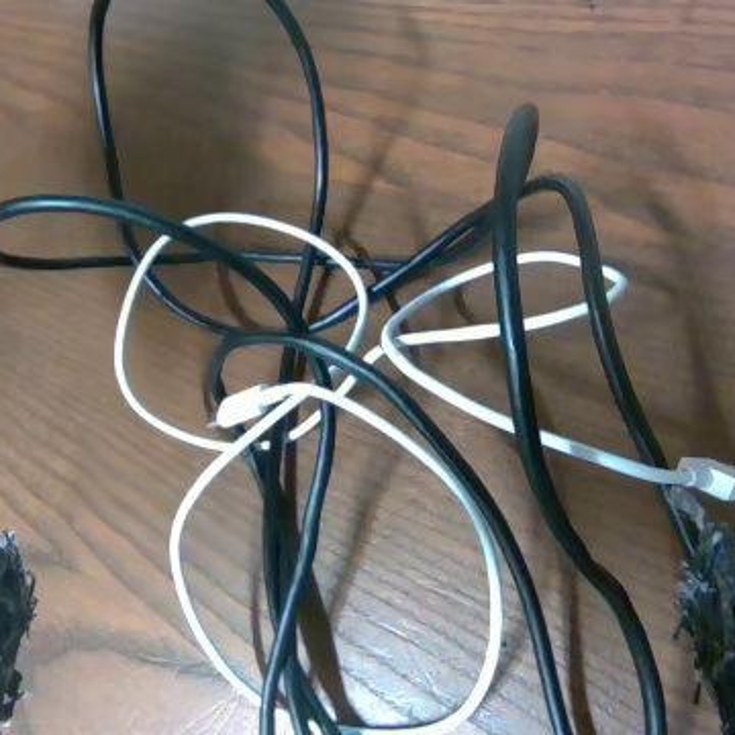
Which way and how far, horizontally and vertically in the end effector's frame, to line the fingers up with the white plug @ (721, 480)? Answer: right by 100 mm / down by 28 mm
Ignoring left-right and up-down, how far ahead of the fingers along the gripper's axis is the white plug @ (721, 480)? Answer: 72 mm
